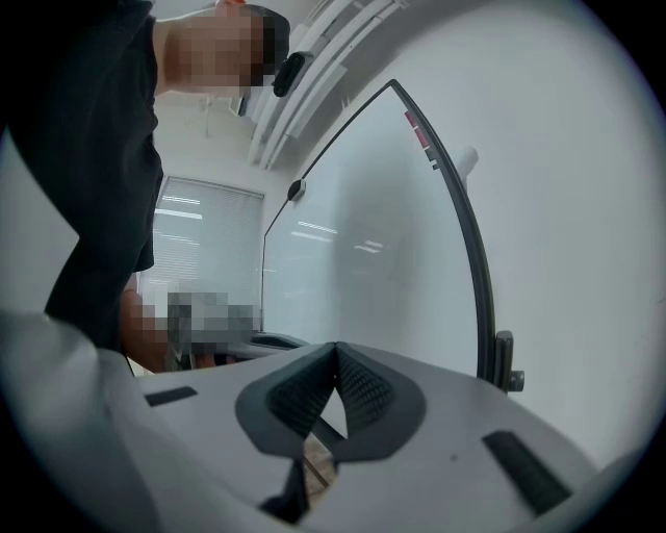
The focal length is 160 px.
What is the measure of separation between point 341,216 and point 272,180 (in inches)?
69.23

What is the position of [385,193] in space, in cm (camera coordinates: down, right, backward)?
(-13.5, 9.6, -27.0)

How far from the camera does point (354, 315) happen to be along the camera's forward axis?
0.31 meters

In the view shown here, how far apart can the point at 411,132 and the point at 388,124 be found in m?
0.08

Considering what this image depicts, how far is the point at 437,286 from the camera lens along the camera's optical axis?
0.610 ft

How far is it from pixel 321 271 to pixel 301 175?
60.87 inches

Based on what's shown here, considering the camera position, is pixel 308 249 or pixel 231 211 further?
pixel 231 211

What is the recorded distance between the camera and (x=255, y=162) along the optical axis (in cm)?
157.6

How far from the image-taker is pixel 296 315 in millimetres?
557

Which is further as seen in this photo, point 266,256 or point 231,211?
point 231,211

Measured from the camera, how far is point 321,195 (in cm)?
47.9

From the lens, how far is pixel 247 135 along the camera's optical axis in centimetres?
152.4

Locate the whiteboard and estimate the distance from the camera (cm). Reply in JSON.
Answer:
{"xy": [364, 239], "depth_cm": 30.7}

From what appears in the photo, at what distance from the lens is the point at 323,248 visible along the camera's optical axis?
0.44 metres

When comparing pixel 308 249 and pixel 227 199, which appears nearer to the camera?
pixel 308 249

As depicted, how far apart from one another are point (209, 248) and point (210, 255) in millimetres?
72

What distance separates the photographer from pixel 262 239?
1.57 meters

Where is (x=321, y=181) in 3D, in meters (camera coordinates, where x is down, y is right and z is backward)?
(-0.281, -0.044, -0.489)
